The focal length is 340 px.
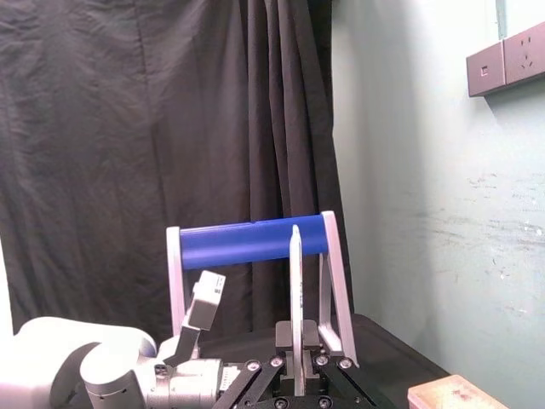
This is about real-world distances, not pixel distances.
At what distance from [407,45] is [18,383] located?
1.093 metres

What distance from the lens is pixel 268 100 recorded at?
1103 millimetres

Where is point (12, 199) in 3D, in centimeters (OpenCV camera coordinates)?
(-103.0, -3.9, 129.7)

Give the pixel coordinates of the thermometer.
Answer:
[295,282]

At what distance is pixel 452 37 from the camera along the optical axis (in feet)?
2.607

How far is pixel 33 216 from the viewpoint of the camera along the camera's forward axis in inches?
50.93

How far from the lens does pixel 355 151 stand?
129.1 cm

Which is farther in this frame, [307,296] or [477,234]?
[307,296]

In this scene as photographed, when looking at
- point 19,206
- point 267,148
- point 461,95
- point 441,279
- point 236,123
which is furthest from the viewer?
point 19,206

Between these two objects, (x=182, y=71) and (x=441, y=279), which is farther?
(x=182, y=71)

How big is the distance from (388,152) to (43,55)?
4.309ft

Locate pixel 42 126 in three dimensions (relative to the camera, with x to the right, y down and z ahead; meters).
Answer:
(-0.894, -0.319, 1.270)

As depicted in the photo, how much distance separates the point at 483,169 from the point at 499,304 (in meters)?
0.308

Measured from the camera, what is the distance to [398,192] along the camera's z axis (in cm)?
106.2

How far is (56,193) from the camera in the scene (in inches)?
50.38

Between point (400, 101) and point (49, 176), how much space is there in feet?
4.230

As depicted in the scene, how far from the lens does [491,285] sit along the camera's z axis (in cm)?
76.8

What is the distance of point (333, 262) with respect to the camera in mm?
598
